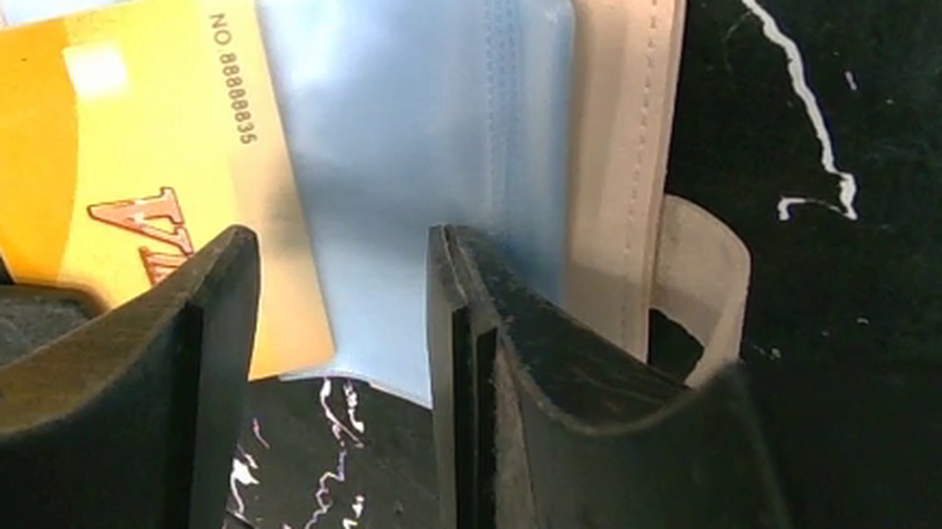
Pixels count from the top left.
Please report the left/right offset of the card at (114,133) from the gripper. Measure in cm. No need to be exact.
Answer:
4 cm to the left
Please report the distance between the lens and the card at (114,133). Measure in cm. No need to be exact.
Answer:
about 15 cm
